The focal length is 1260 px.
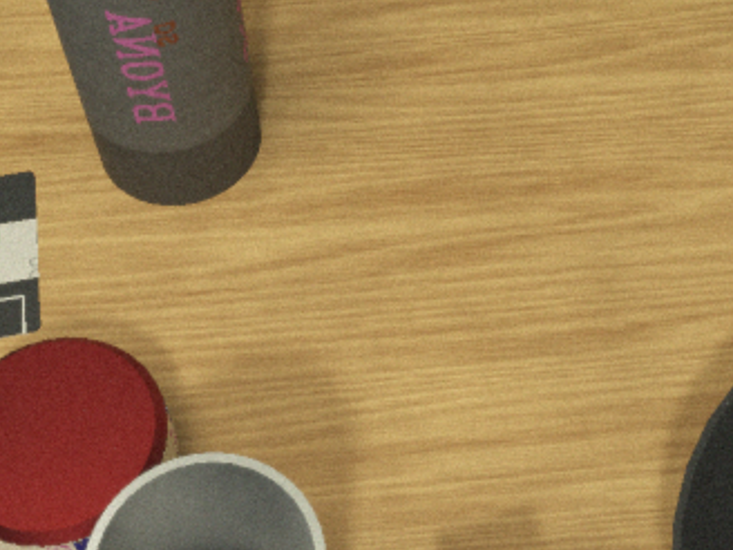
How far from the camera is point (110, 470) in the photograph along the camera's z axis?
0.465 metres

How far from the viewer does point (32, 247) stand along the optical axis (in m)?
0.558

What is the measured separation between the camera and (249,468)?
387 millimetres

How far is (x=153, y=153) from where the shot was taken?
21.06 inches

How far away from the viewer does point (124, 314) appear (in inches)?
21.25

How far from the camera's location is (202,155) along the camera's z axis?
0.543 m

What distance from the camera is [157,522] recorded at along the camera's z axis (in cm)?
41.0

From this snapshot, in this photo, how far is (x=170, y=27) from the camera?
474 mm
